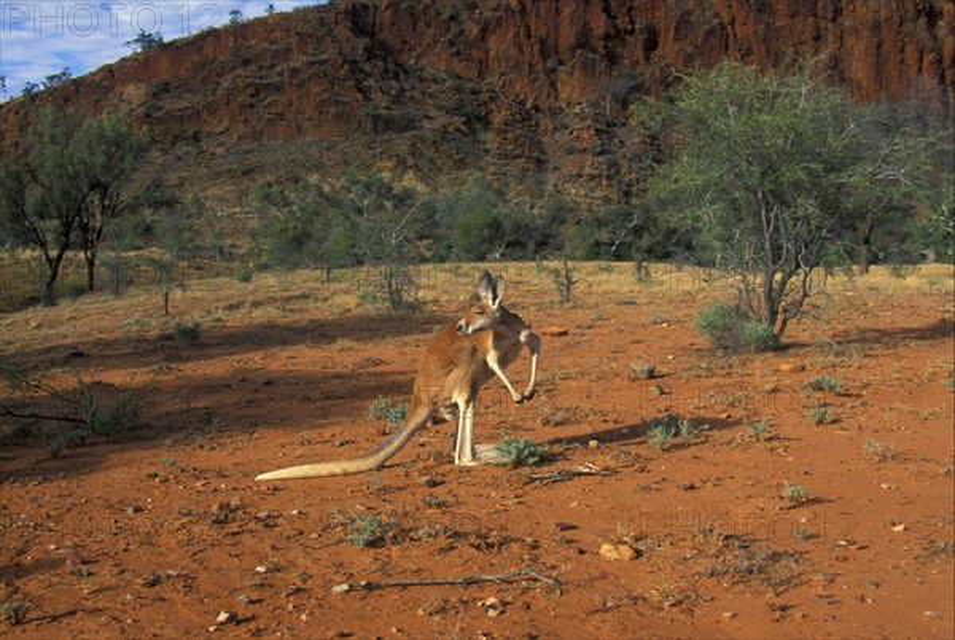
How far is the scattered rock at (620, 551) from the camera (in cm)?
501.6
